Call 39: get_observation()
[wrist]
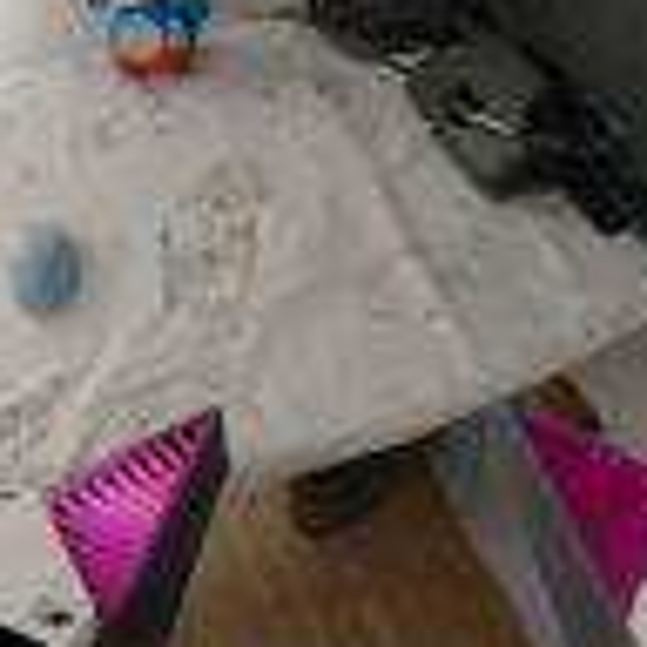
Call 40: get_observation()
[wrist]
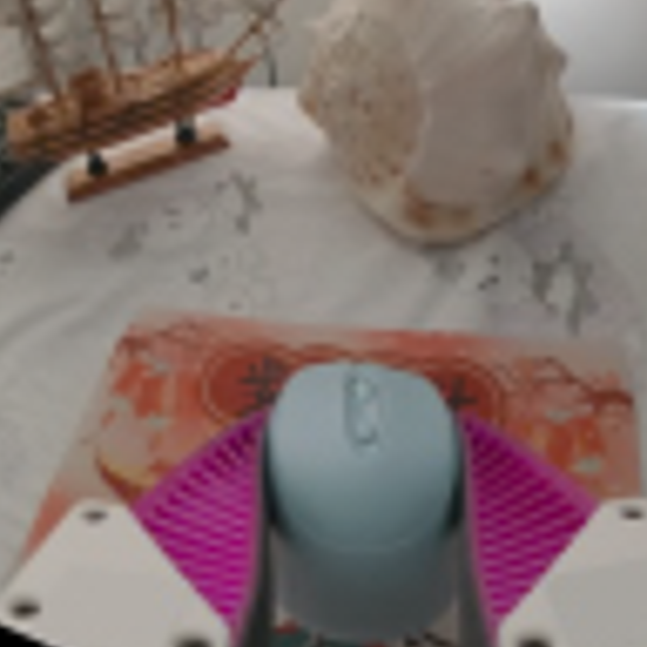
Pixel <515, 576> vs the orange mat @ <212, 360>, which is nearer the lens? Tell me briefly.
Looking at pixel <515, 576> and the orange mat @ <212, 360>, what sits nearer the lens is pixel <515, 576>.
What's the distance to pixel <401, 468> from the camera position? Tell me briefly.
From the viewpoint of this photo, pixel <401, 468> is 12.3 centimeters away.
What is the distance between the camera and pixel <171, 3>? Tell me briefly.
The z-distance from the camera to pixel <171, 3> is 33.2 centimeters.
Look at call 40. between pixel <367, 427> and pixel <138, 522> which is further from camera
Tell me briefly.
From the camera's viewpoint, the farther of pixel <367, 427> and pixel <138, 522> is pixel <367, 427>.
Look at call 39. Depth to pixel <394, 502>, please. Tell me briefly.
The depth of pixel <394, 502> is 124.0 centimeters.
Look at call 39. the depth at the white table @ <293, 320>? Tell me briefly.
The estimated depth of the white table @ <293, 320> from the camera is 47.3 centimeters.
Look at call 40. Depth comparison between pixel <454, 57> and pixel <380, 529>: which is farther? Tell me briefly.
Between pixel <454, 57> and pixel <380, 529>, the more distant from the lens is pixel <454, 57>.
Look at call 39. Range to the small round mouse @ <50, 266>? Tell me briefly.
From where the picture was taken, the small round mouse @ <50, 266> is about 45.7 centimeters away.
